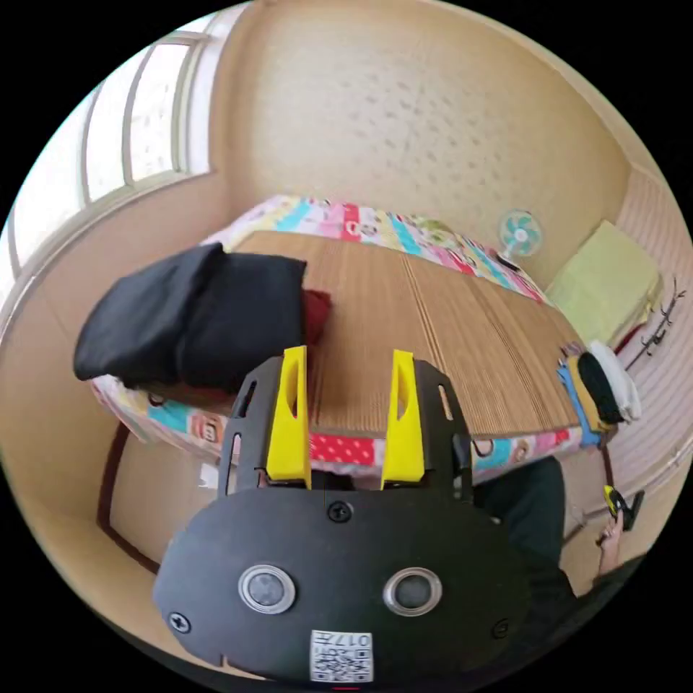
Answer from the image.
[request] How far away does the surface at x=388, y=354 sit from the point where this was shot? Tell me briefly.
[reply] It's about 43.8 cm away.
